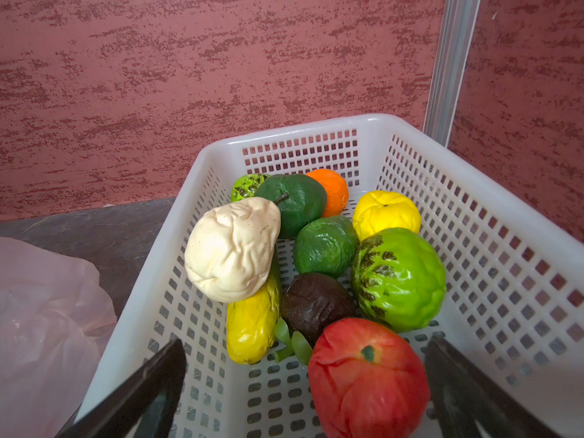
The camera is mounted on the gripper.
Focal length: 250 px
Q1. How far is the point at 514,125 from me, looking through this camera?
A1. Close to 290 mm.

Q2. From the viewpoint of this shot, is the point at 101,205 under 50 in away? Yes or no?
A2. yes

